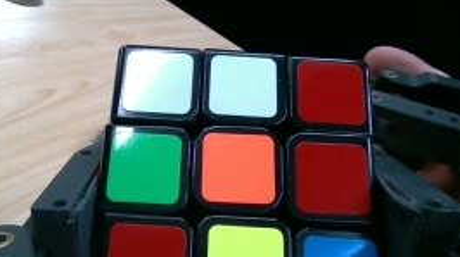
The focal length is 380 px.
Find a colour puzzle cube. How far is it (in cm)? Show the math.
Location: (237, 235)
Edges: (100, 178), (373, 193)
Size in pixels = √((373 − 100)² + (193 − 178)²) = 273 px
True size ≈ 5.9 cm
Distance = focal length × true size ÷ size in pixels = 380 × 5.9 ÷ 273 = 8.2 cm
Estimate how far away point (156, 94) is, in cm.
8.9
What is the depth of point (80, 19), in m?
0.421
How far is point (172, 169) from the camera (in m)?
0.085
